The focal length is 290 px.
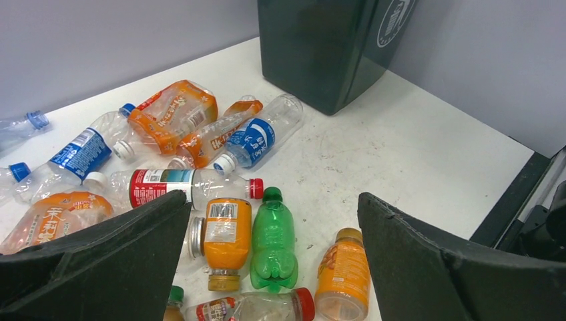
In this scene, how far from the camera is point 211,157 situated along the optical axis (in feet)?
1.674

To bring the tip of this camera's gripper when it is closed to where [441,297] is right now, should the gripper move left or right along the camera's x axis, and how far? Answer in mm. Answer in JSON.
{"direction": "right", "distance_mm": 45}

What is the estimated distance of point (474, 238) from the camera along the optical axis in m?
0.457

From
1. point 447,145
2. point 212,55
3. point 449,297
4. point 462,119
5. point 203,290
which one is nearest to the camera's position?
point 449,297

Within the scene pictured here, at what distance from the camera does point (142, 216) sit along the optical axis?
0.103 m

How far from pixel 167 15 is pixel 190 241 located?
0.509m

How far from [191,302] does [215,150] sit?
0.244 m

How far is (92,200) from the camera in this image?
0.385m

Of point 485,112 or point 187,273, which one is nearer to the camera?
point 187,273

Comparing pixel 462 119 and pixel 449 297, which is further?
pixel 462 119

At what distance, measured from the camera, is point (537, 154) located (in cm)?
58.7

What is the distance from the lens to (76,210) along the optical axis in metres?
0.369

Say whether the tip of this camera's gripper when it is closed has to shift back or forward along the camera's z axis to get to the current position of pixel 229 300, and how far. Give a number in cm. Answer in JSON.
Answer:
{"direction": "forward", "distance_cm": 17.5}

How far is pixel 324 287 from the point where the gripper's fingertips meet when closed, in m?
0.229

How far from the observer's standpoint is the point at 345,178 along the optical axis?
1.696 feet

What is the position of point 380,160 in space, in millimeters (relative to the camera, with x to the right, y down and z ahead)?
(189, -8, 548)

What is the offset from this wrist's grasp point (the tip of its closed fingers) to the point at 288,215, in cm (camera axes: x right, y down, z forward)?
(1.5, 5.6, 26.3)

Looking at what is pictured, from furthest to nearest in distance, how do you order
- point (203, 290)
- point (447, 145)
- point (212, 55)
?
point (212, 55), point (447, 145), point (203, 290)

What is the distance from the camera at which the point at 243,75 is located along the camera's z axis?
69.6 centimetres

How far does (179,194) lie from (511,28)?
0.726 metres

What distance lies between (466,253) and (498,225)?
1.696ft

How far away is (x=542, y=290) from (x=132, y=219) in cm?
10.9

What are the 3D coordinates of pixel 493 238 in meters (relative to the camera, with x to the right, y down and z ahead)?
(0.340, 0.119, 0.458)

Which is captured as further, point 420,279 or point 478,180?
point 478,180

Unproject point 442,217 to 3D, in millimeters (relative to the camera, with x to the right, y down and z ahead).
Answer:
(269, 88, 478)

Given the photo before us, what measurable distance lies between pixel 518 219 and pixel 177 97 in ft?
2.081

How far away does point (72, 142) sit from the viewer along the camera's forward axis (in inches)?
17.66
